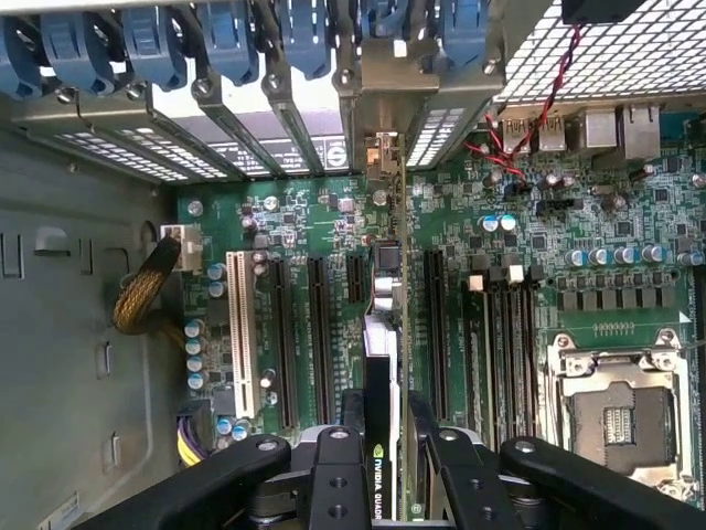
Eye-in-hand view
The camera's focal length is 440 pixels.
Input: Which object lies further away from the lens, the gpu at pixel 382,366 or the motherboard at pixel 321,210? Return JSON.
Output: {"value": "motherboard"}
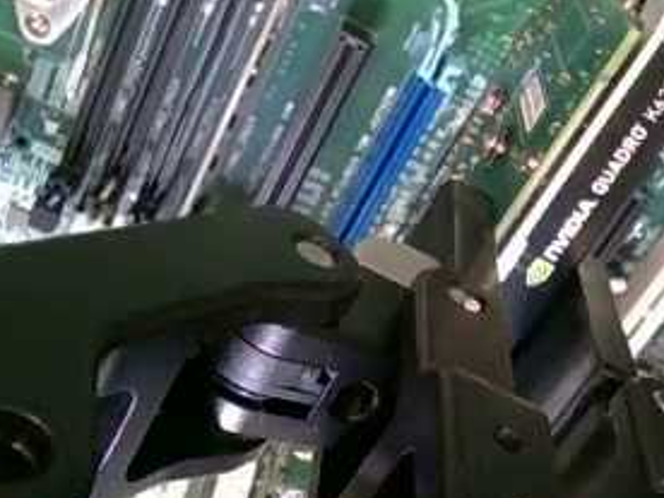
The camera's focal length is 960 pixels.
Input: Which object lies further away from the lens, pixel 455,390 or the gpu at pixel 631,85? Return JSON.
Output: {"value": "gpu at pixel 631,85"}
